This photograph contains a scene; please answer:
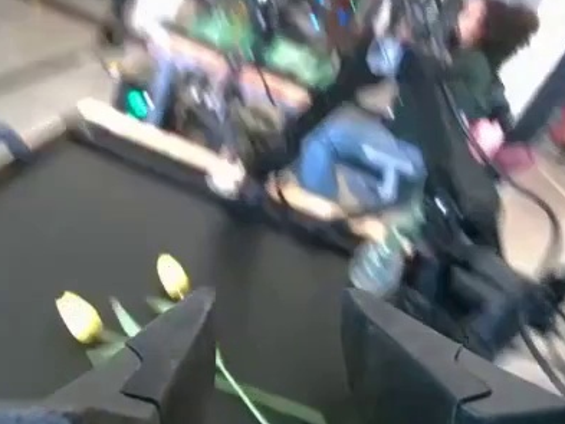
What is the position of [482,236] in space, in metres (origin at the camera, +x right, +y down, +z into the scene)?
(0.200, 0.025, 0.488)

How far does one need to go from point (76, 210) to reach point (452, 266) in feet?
1.711

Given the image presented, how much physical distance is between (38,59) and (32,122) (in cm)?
103.0

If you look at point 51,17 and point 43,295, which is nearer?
point 43,295

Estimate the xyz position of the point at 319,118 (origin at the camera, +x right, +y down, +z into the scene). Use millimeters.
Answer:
(55, -142, 726)

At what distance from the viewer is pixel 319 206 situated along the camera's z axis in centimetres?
98.8

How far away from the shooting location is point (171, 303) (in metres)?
0.596

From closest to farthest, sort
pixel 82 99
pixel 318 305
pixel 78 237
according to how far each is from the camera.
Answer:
pixel 78 237 → pixel 318 305 → pixel 82 99

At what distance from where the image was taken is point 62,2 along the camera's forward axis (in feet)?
15.481

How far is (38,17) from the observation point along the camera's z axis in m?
4.021

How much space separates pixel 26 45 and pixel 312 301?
3.649 metres

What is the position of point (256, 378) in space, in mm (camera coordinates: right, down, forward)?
(-32, 200, 551)

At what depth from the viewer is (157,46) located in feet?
6.020

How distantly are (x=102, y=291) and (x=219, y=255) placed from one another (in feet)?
0.674

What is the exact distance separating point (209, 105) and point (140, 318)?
7.394 feet

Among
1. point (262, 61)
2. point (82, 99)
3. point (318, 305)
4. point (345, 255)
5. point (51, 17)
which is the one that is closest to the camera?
point (318, 305)

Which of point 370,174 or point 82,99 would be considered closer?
point 370,174

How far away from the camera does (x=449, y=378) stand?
6.6 centimetres

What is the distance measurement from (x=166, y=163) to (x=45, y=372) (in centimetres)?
51.2

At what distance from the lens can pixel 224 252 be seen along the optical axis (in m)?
0.741

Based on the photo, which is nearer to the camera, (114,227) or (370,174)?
(114,227)

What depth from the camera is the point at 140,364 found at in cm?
6.6

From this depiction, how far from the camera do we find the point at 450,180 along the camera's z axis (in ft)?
1.600
